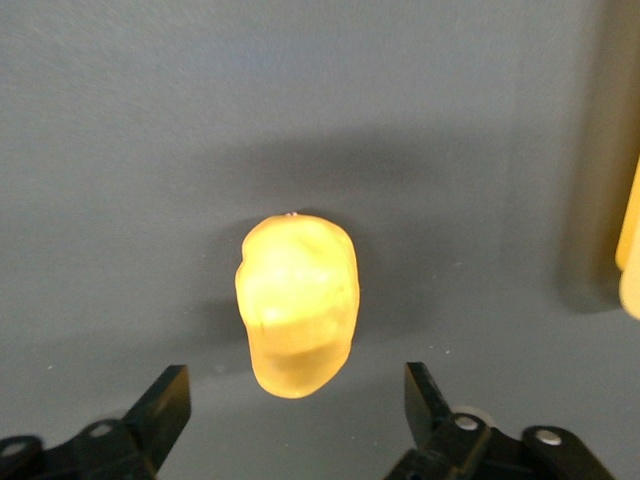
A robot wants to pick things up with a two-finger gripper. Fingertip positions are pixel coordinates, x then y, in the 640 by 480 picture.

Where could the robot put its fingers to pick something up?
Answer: [[217, 299], [368, 296]]

